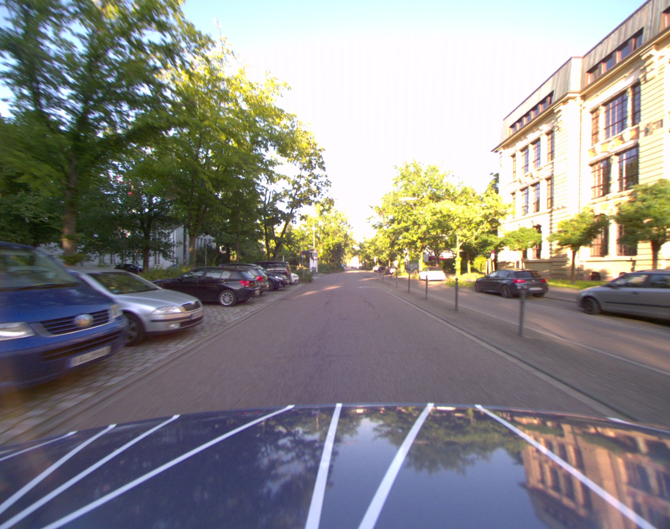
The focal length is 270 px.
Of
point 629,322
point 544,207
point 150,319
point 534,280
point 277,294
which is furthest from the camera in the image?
point 544,207

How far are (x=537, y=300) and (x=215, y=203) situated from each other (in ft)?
54.3

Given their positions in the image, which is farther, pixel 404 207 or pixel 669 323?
pixel 404 207

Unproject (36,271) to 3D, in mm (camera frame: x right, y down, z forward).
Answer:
(-4421, 104, 4087)

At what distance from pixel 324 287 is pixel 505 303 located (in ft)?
37.1

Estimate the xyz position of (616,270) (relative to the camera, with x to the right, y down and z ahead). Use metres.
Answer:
(21.56, 0.45, 20.38)

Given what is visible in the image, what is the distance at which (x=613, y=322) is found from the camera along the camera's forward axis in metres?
7.87

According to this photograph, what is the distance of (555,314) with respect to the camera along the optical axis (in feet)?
29.8

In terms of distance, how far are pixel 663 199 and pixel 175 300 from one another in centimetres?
2073

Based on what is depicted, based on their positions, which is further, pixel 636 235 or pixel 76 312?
pixel 636 235

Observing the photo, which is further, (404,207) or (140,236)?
(404,207)

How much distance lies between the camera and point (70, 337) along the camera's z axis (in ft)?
10.9

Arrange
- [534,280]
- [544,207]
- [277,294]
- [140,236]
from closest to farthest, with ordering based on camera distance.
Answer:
[534,280] < [277,294] < [140,236] < [544,207]

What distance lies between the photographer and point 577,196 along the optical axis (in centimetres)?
2363

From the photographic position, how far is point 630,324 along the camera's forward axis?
24.9 ft

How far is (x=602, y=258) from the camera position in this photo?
2139 cm

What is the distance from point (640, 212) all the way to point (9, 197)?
51.1 metres

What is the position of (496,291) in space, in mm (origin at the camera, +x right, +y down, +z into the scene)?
(8566, 1454, 14166)

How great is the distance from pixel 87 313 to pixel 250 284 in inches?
252

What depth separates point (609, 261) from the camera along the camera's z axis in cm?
2097

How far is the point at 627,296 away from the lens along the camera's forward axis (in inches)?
301

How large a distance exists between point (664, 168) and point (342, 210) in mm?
45681

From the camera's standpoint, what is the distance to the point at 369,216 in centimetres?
3138
